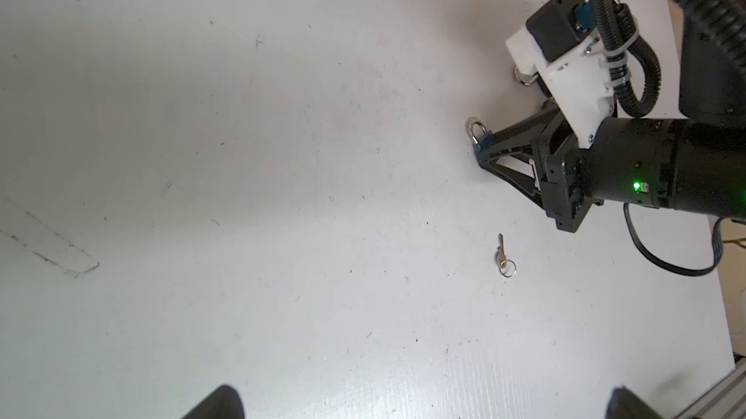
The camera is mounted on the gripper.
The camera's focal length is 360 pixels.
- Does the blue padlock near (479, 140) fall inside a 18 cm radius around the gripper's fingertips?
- No
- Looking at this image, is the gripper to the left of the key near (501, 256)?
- Yes
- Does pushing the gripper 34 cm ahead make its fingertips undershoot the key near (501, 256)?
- No
